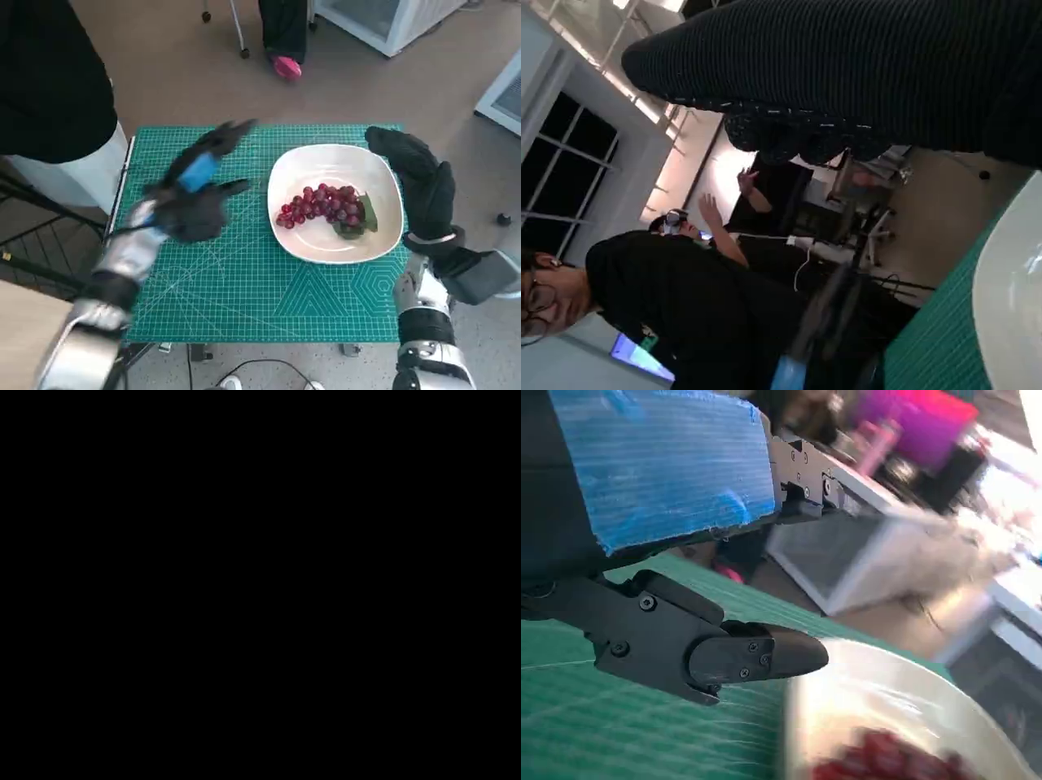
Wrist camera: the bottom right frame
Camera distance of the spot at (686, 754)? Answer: about 21 cm
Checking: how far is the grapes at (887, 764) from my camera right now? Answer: about 22 cm
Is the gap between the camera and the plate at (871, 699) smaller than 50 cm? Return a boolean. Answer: true
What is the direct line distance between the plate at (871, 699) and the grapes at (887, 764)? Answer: about 10 cm
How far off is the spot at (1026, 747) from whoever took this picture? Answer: about 127 cm
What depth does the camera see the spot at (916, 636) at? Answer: about 224 cm
